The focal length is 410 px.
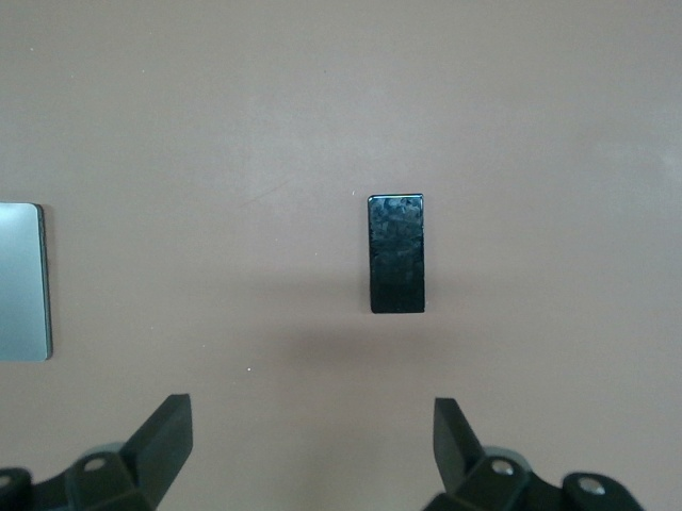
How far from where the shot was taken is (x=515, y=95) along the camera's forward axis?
522mm

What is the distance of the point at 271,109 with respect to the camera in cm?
52.1

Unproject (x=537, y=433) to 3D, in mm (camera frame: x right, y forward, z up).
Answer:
(270, 571, -247)

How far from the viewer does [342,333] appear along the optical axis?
55.5cm

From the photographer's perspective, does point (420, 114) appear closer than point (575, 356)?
Yes

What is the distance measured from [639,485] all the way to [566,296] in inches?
11.69

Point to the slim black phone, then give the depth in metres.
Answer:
(399, 251), 0.540 metres

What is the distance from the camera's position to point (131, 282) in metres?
0.545

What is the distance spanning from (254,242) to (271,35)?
0.854 ft

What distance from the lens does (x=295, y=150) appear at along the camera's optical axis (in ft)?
1.731

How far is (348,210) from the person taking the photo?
54.0cm

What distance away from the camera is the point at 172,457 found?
0.135 m

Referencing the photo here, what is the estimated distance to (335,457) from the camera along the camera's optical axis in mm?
573

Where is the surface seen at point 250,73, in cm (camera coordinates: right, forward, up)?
(-11.7, 51.6, 23.1)

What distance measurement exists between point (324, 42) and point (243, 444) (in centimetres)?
54.5

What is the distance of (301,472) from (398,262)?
32.4 centimetres

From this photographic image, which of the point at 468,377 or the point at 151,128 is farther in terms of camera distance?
the point at 468,377

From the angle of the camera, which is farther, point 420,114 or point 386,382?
point 386,382
